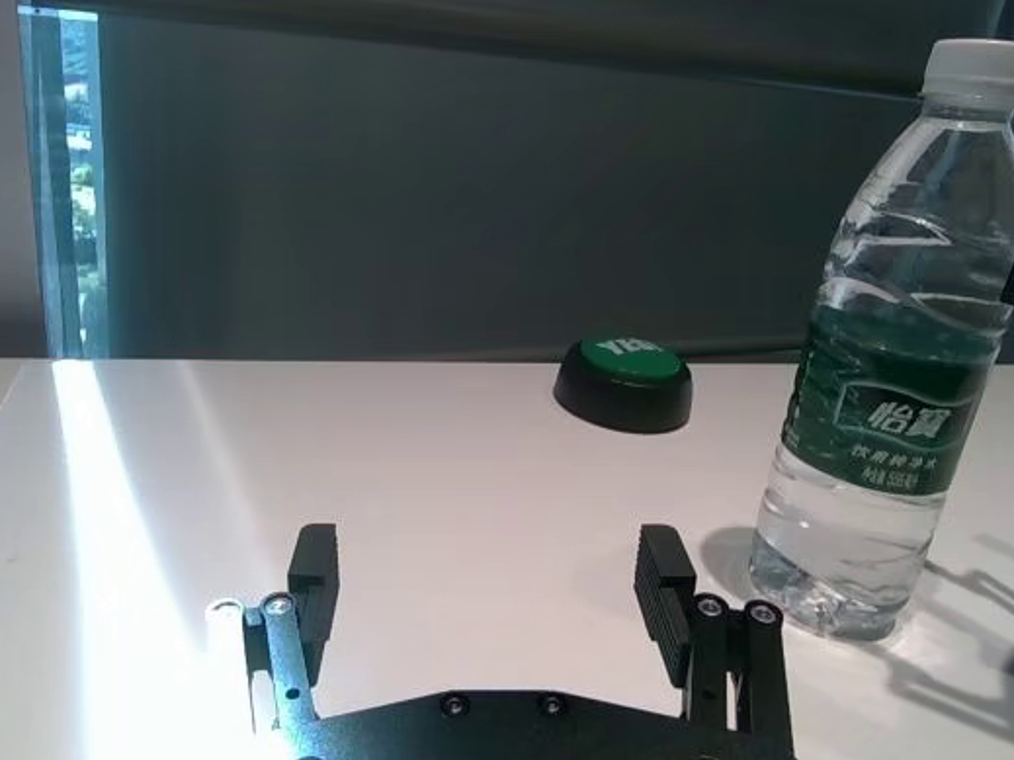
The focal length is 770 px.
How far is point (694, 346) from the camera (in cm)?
99.4
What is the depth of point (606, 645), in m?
0.296
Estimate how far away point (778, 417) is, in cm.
51.1
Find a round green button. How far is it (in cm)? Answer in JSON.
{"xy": [624, 380], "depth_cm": 46.2}
